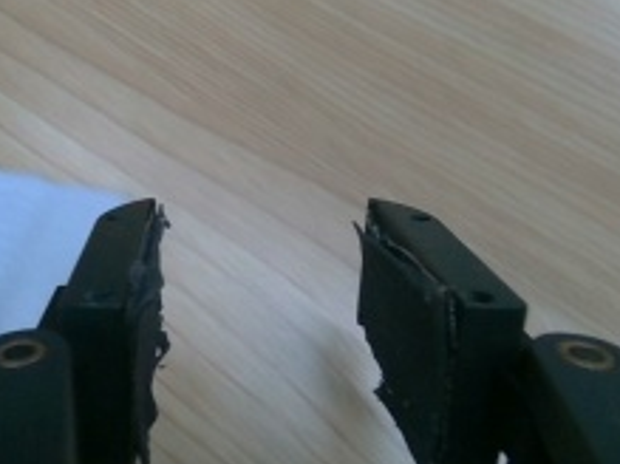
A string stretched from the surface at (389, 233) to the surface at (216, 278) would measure 6.1 cm.
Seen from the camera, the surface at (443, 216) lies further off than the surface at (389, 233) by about 5.9 cm.
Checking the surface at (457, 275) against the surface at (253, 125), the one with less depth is the surface at (457, 275).
